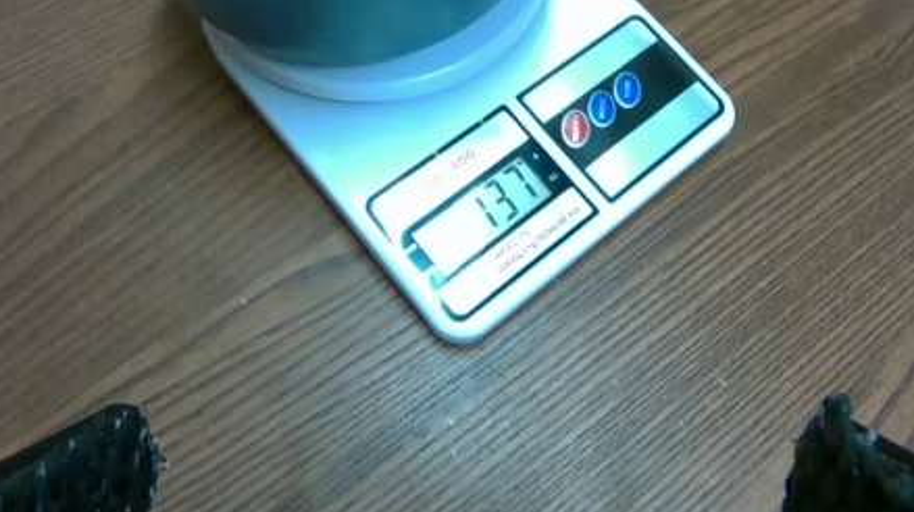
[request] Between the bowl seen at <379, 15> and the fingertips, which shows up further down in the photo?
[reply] the fingertips
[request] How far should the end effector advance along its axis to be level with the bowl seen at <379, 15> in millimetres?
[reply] 132
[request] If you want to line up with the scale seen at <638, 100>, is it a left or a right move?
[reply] right
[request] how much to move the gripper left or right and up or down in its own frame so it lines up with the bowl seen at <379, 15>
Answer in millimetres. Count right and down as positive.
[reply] -30, -35
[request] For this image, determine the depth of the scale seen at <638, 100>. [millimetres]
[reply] 269
